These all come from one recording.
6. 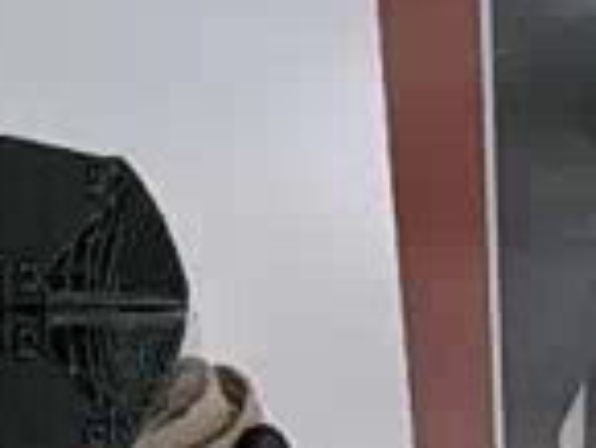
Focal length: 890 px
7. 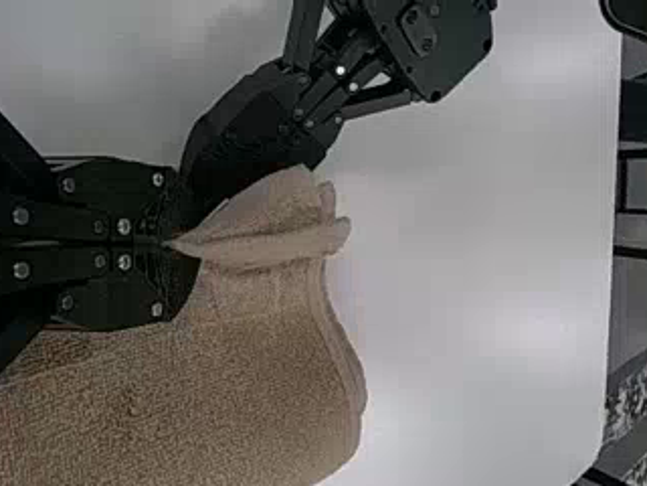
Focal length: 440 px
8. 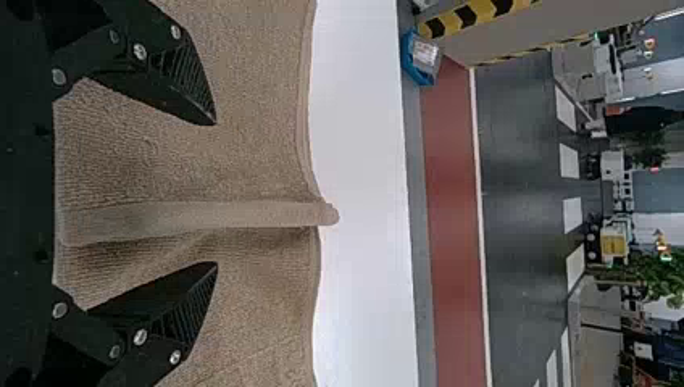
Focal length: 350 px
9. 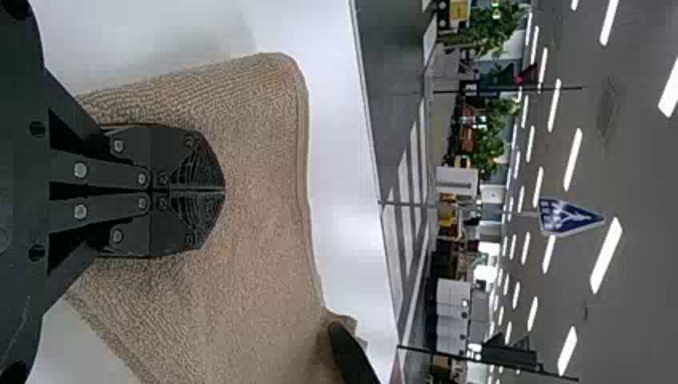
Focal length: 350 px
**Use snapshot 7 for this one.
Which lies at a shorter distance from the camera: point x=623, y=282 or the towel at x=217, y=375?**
the towel at x=217, y=375

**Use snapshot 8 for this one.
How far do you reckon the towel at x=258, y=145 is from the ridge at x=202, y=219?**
0.08 m

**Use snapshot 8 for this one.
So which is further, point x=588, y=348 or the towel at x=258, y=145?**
point x=588, y=348

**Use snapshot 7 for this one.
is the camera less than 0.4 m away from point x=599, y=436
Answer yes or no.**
no

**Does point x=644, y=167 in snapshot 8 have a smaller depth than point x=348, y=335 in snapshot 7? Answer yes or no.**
no

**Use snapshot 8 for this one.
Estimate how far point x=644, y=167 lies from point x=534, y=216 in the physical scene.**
10.99 m

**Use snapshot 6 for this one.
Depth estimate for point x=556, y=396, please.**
4.49 m

